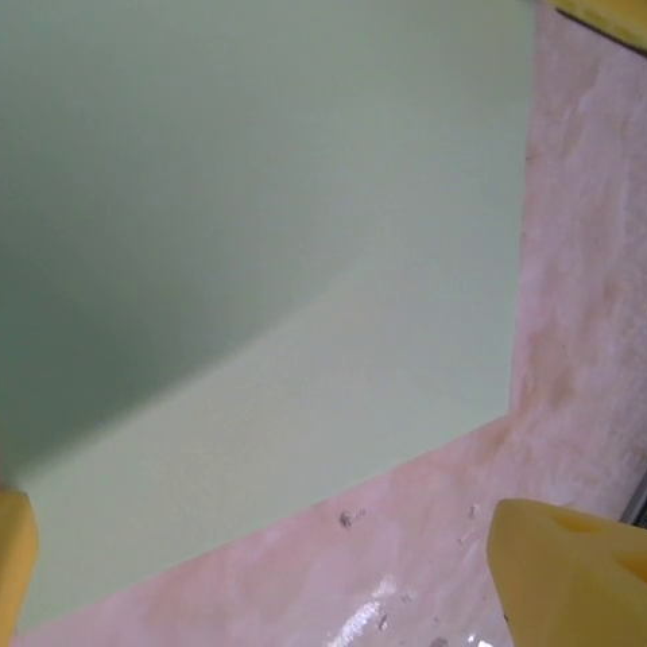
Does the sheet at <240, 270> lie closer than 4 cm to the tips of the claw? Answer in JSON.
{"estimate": false}
